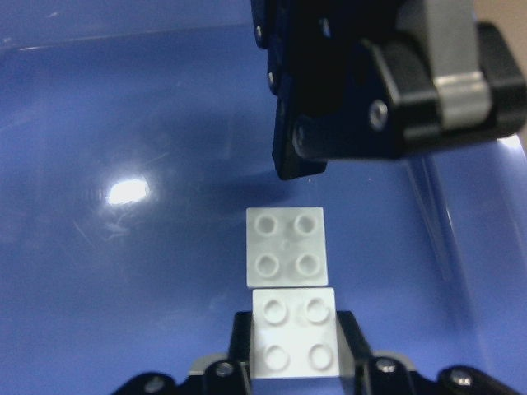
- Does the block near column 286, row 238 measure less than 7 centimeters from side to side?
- yes
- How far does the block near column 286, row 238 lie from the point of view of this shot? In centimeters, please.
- about 15.5 centimeters
